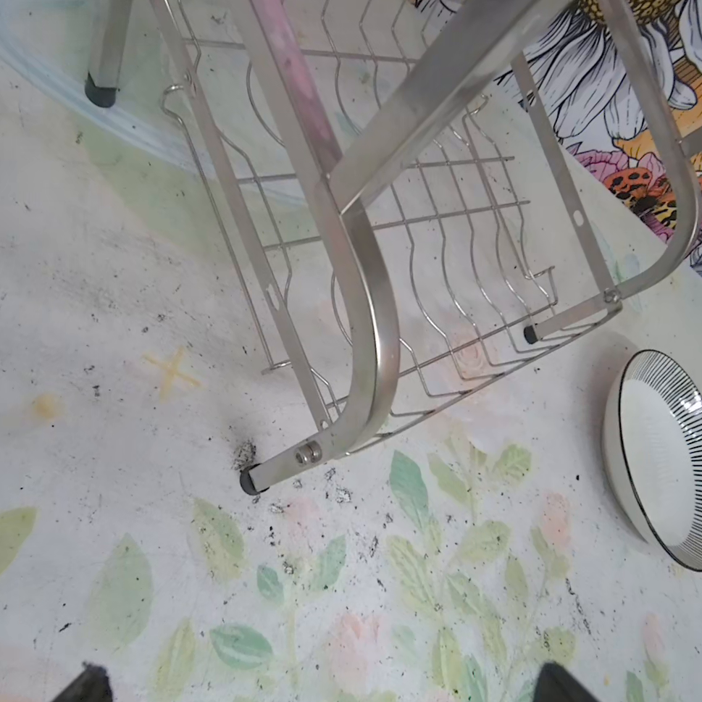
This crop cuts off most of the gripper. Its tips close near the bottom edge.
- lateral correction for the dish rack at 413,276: Right
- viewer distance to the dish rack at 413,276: 38.0 centimetres
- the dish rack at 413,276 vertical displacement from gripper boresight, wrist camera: Up: 1.1 centimetres
